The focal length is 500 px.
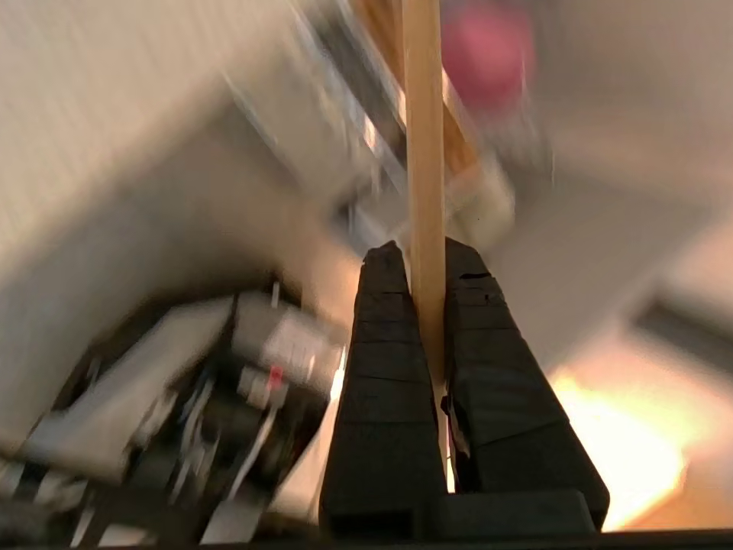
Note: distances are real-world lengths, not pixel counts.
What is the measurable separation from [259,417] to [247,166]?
50.1 centimetres

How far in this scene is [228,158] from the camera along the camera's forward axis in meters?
0.960

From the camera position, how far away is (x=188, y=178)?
3.120ft

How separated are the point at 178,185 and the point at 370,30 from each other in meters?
0.565

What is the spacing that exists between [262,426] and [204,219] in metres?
0.433

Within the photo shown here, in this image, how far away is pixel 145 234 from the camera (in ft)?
3.163

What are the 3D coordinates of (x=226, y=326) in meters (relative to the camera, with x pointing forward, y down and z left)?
(0.903, 0.094, 0.255)

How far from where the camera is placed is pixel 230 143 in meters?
0.950

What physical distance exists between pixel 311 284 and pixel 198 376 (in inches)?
12.22

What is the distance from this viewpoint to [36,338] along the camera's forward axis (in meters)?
1.041

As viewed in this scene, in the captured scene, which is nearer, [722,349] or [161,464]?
[722,349]

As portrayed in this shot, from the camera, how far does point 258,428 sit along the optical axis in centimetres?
100.3

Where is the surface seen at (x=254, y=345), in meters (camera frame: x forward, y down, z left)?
(0.926, 0.132, 0.210)

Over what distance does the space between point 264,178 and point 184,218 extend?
174 mm

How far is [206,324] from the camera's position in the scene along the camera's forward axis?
35.35 inches

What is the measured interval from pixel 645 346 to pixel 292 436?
70.2 centimetres

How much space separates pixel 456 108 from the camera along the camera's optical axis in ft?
1.925

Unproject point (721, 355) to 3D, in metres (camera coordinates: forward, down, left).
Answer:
(0.712, 0.120, -0.525)

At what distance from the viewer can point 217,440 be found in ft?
3.220

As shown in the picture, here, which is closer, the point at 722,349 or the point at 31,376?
the point at 722,349
